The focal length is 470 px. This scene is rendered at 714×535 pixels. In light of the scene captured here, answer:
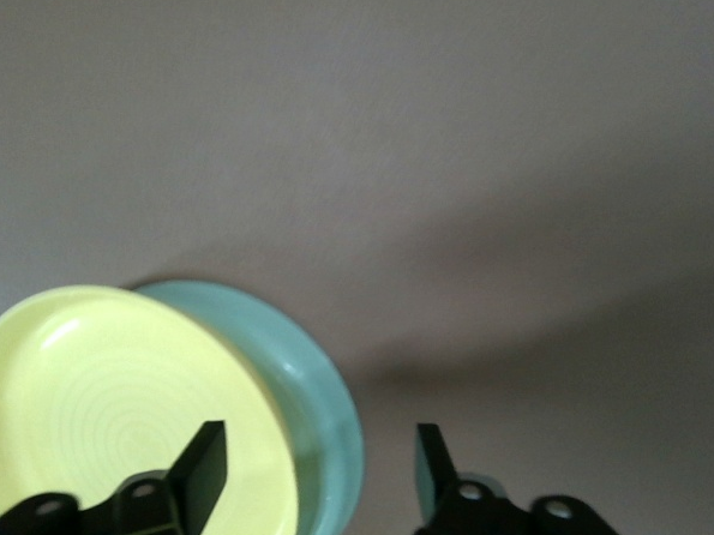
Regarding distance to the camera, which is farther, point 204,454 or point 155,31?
point 155,31

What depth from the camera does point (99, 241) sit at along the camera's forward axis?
252mm

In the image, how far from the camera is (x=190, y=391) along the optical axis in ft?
0.773

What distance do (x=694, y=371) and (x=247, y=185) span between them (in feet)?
0.701

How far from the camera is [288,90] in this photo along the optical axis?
0.213 m

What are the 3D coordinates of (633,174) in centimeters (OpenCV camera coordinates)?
(11.1, -3.7, 18.6)

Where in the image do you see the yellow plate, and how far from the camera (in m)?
[102, 419], 0.253 m

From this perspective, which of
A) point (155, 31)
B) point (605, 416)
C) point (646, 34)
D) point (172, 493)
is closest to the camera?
point (172, 493)

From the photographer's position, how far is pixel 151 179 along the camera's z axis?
0.782ft

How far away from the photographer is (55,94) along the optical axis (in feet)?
0.797

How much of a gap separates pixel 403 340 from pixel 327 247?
5.7 cm

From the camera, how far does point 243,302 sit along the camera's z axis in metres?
0.236

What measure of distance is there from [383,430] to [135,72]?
216 millimetres

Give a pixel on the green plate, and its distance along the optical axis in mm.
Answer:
(323,407), 222 mm

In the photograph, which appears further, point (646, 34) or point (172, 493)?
point (646, 34)

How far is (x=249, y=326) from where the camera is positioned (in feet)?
0.758

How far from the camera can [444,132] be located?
0.200 meters

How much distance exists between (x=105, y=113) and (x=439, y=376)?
21.4 centimetres

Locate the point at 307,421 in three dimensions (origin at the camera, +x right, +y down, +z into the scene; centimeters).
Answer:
(-2.3, 7.3, 21.9)
